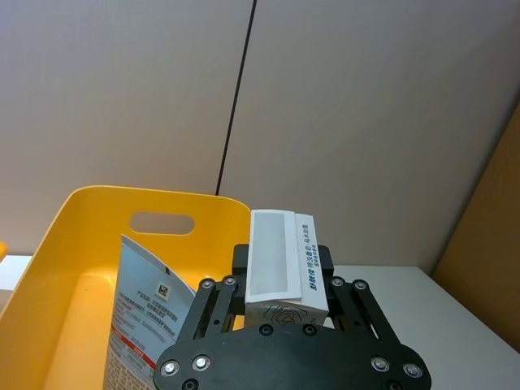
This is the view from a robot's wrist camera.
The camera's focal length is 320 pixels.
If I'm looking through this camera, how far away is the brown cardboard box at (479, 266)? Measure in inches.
Close to 21.1 inches.
